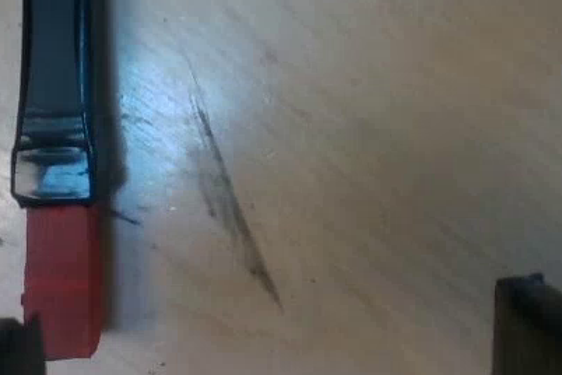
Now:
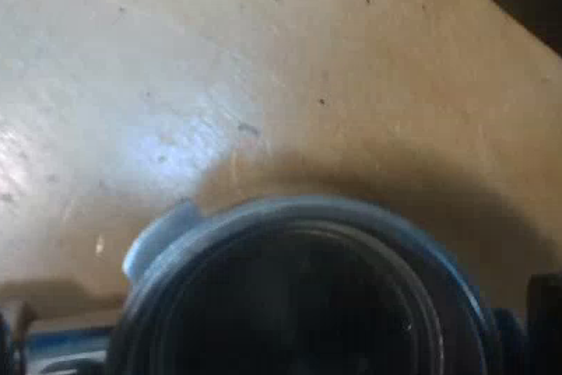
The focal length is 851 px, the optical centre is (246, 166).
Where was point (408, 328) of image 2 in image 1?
out of view
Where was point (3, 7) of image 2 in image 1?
out of view
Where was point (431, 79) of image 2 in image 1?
out of view
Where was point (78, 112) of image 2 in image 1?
out of view
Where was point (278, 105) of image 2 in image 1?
out of view
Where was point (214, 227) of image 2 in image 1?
out of view
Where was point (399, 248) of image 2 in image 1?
out of view
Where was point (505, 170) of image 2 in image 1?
out of view
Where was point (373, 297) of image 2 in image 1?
out of view
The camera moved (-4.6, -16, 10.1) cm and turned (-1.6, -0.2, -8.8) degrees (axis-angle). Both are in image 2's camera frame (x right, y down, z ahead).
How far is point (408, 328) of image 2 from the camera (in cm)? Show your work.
Same point in image 1: out of view, so can't triangulate
Depth by eye ≈ 13.8 cm
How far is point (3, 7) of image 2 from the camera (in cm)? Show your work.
Same point in image 1: out of view, so can't triangulate
Depth by eye ≈ 16.0 cm
